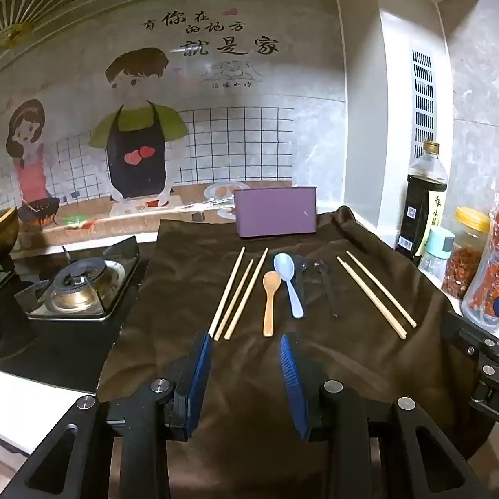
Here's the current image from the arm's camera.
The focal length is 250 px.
[request] Could you tell me the width of the purple holder in centimeters?
[reply] 10.6
[request] Depth of the gas stove at (x=52, y=330) from the viewer in centimeters?
[reply] 30.9
